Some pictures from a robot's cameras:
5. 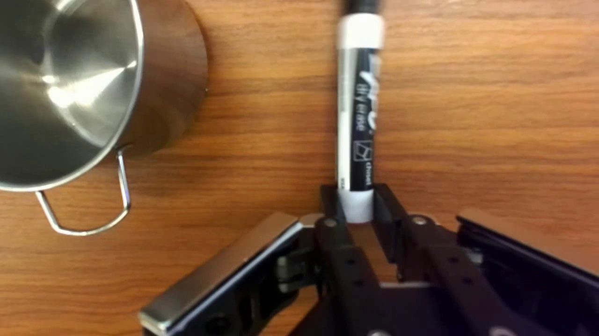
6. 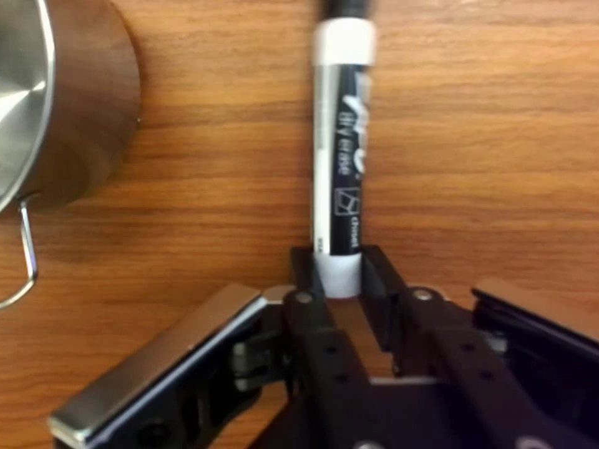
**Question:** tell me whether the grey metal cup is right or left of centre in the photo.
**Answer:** Left

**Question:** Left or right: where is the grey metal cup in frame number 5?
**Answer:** Left

